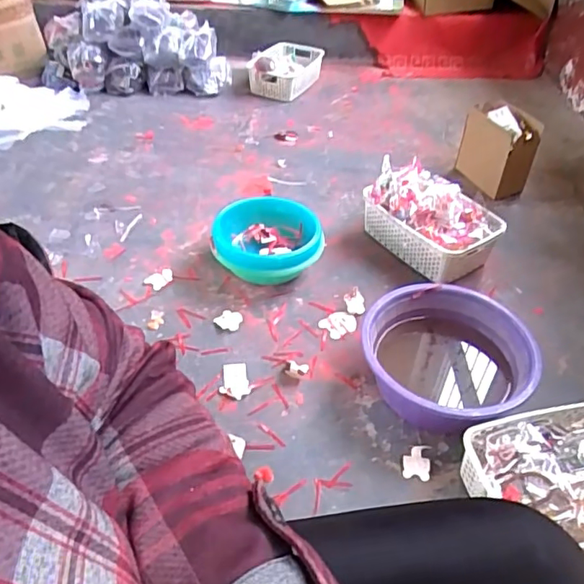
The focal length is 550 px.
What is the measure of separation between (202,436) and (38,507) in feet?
0.356

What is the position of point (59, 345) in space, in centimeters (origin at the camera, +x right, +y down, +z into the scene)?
(-10.2, 2.4, 24.2)

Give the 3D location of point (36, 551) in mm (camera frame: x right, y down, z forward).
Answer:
(-83, 84, 178)

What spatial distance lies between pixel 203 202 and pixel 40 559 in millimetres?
1339

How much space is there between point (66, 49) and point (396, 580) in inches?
87.58

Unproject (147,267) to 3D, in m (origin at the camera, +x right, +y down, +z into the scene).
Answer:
(-0.329, -0.057, 1.248)

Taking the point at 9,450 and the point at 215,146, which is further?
the point at 215,146

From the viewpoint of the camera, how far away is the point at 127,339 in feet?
0.994

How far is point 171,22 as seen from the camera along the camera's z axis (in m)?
1.963

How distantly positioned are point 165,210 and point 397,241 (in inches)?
24.16

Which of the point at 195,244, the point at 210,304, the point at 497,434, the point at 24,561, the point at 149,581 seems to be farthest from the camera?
the point at 195,244

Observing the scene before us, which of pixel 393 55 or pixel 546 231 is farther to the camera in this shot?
pixel 393 55

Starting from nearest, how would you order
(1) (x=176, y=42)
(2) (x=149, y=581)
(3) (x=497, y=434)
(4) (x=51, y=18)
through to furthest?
(2) (x=149, y=581), (3) (x=497, y=434), (1) (x=176, y=42), (4) (x=51, y=18)

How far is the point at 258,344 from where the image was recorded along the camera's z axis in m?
1.058

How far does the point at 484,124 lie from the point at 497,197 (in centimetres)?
19.3

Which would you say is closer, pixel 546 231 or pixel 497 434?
pixel 497 434

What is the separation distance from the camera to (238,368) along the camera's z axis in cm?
100.1

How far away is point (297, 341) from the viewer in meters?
1.070

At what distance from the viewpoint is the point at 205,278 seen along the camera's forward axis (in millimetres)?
1200

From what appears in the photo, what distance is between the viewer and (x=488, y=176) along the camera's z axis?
1421 millimetres

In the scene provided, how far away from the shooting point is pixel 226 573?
0.737 feet

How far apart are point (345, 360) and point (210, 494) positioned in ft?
2.606

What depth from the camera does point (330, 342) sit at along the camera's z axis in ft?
3.514
